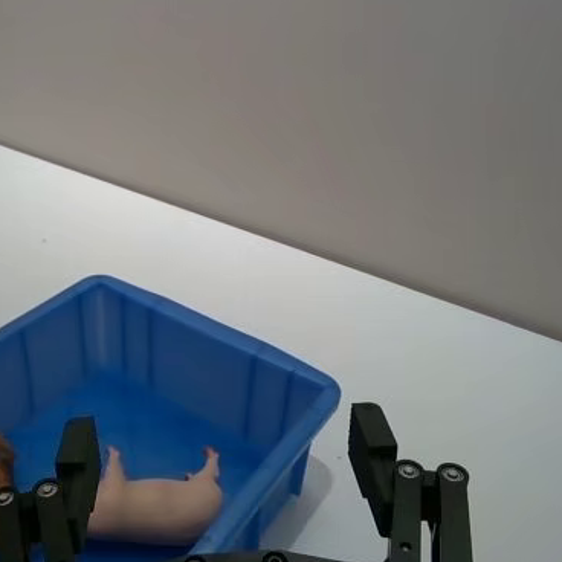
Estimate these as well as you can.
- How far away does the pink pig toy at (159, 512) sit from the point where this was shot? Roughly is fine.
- It's about 30 cm away.
